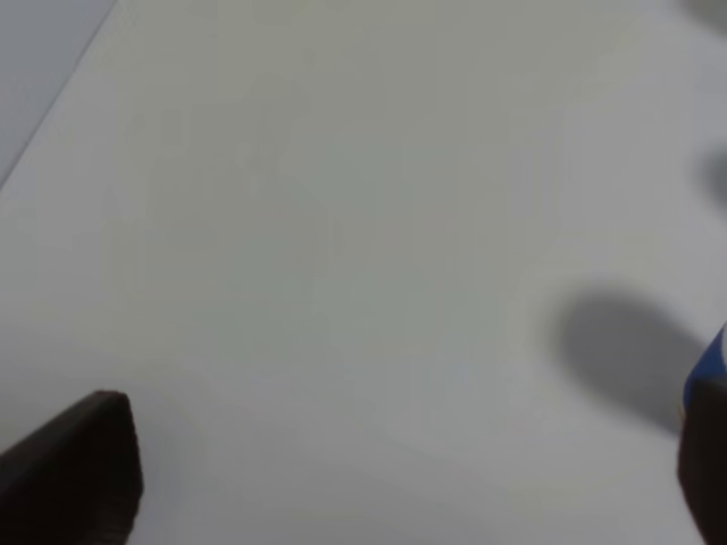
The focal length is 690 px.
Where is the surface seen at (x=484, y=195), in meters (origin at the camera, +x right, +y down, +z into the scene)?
(0.081, -0.048, 0.459)

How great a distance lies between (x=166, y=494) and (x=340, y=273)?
15.7 cm

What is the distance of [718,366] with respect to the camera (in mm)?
321

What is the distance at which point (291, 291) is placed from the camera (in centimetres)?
40.3

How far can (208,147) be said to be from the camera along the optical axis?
47.5 centimetres

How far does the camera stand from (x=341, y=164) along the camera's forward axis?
0.47 m

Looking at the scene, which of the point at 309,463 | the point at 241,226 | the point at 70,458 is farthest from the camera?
the point at 241,226

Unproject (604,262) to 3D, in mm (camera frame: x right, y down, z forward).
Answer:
(150, -4, 429)

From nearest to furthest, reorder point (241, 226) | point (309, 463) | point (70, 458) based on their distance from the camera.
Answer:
point (70, 458) < point (309, 463) < point (241, 226)

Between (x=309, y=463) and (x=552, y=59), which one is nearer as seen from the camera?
(x=309, y=463)

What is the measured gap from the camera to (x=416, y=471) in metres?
0.34

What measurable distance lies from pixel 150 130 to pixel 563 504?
1.162 ft

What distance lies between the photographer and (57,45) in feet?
1.60

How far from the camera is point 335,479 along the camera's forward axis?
332 mm

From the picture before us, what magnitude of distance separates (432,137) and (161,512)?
0.988 ft

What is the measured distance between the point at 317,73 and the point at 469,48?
124 mm

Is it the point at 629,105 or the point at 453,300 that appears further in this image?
the point at 629,105

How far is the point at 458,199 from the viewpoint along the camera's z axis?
45.6 cm

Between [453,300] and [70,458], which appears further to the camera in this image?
[453,300]

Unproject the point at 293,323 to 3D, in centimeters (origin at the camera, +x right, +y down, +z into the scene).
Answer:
(-3.9, 3.1, 38.9)

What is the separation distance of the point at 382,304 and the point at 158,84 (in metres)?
0.25

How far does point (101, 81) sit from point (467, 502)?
1.281ft

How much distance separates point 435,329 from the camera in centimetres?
39.2
